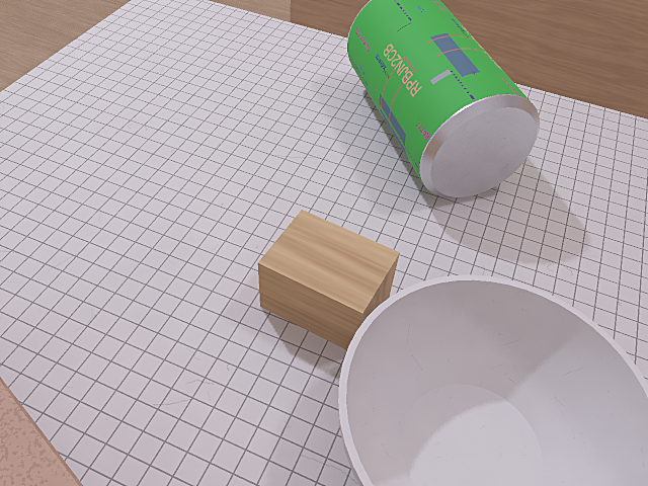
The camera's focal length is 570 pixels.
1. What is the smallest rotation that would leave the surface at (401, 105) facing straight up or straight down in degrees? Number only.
74
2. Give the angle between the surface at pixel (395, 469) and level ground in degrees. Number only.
39
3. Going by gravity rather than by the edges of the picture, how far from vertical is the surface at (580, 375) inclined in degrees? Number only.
31
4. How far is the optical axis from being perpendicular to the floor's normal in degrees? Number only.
49
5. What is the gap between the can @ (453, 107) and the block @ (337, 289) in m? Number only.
0.059
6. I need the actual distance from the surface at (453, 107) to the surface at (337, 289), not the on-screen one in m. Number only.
0.107
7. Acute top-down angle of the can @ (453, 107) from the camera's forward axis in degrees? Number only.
21
